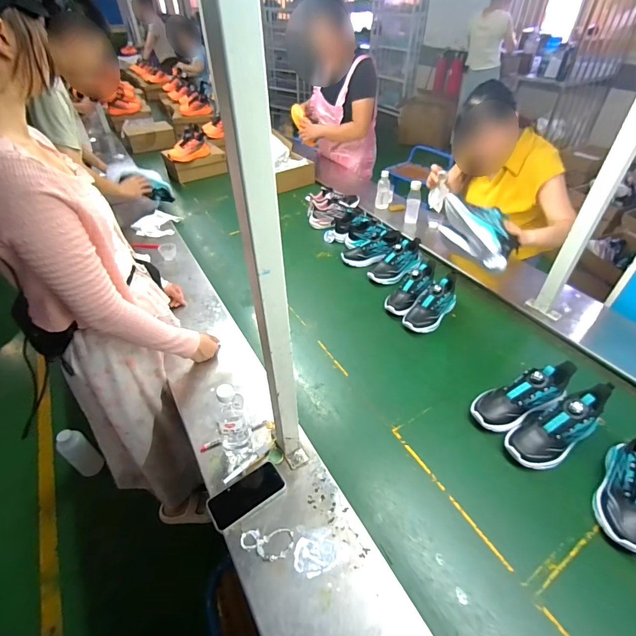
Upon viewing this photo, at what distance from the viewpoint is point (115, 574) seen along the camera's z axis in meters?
1.216

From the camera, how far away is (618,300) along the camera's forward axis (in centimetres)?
107.6

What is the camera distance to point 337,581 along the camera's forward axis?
24.54 inches

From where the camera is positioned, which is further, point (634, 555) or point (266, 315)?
point (634, 555)

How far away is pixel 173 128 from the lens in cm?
232.4

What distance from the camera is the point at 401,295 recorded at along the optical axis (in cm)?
115.0

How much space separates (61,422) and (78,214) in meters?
1.350

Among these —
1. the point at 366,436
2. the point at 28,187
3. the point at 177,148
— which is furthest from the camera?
the point at 177,148

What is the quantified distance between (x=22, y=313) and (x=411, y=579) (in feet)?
3.156

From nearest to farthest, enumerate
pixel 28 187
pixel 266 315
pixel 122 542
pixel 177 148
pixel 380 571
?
pixel 266 315 → pixel 28 187 → pixel 380 571 → pixel 122 542 → pixel 177 148

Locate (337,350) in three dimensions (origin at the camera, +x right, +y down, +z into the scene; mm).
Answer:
(58, 94, 1051)

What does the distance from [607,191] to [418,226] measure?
71.7 centimetres

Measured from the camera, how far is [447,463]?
2.613ft

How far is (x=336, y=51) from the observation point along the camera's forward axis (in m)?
1.709

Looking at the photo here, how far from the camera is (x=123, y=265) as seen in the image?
0.862 metres

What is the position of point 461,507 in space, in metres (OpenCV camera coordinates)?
(0.291, 0.383, 0.733)

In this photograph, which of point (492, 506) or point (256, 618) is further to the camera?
point (492, 506)

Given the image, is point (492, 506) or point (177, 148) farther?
point (177, 148)

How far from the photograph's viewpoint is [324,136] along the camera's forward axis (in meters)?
1.855

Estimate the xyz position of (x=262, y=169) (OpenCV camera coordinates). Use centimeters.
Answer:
(-6.0, -16.1, 39.1)

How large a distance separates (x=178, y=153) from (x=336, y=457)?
67.86 inches

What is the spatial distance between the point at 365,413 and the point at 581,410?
460 mm

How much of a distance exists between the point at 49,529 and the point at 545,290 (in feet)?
6.110
